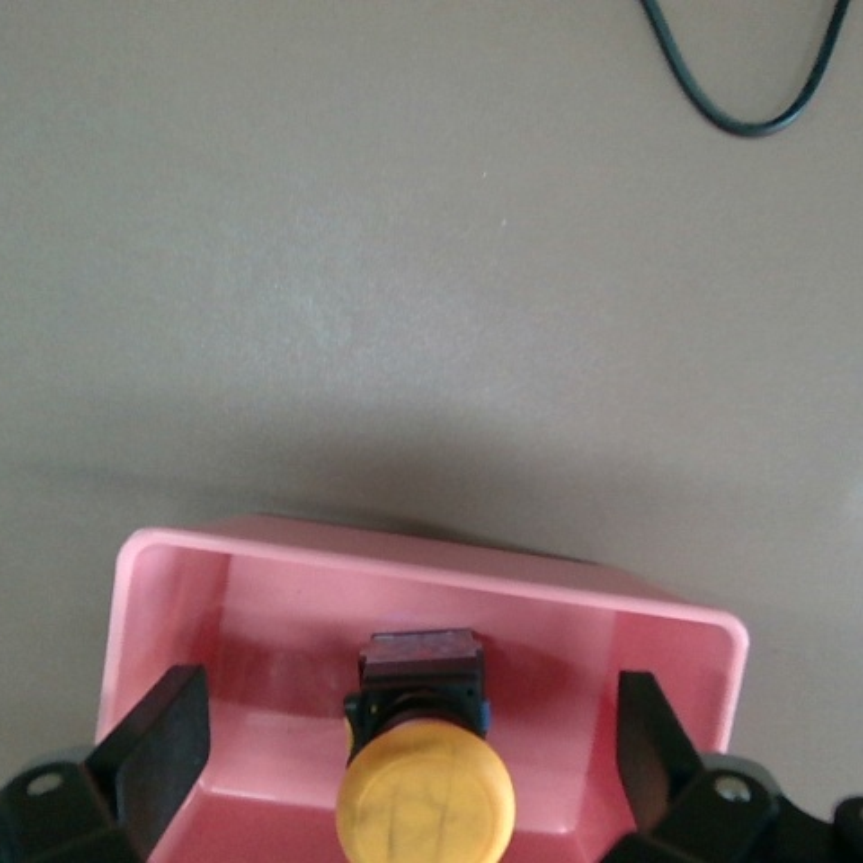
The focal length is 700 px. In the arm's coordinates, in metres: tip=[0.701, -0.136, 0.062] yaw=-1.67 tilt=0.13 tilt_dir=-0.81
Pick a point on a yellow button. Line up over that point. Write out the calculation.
Yellow button: at (427, 791)
Spot straight below the gripper: (414, 615)
Offset right in the picture ≈ 0.002 m
Offset up in the picture ≈ -0.016 m
Picture right, in the arm's axes = (cos(yaw), sin(yaw)) = (cos(-1.67), sin(-1.67)) = (-0.099, -0.995)
Picture up, in the arm's axes = (-sin(yaw), cos(yaw)) = (0.995, -0.099)
Move = offset right × picture right + offset up × picture up = 0.002 × (-0.099, -0.995) + (-0.016) × (0.995, -0.099) = (-0.016, 0.000) m
New position = tip + move = (0.701, -0.136) + (-0.016, 0.000) = (0.685, -0.136) m
Length of the move = √((-0.016)² + 0.000²) = 0.016 m
Already lined up (within 0.02 m)? 0.016 < 0.02, so yes
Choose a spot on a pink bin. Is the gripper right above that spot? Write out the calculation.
Pink bin: at (266, 601)
Spot straight below the gripper: (414, 615)
Offset right in the picture ≈ -0.047 m
Offset up in the picture ≈ 0.006 m
Picture right, in the arm's axes = (cos(yaw), sin(yaw)) = (cos(-1.67), sin(-1.67)) = (-0.099, -0.995)
Picture up, in the arm's axes = (-sin(yaw), cos(yaw)) = (0.995, -0.099)
Move = offset right × picture right + offset up × picture up = -0.047 × (-0.099, -0.995) + 0.006 × (0.995, -0.099) = (0.011, 0.046) m
New position = tip + move = (0.701, -0.136) + (0.011, 0.046) = (0.712, -0.090) m
Length of the move = √(0.011² + 0.046²) = 0.047 m
Lined up (within 0.02 m)? 0.047 ≥ 0.02, so no
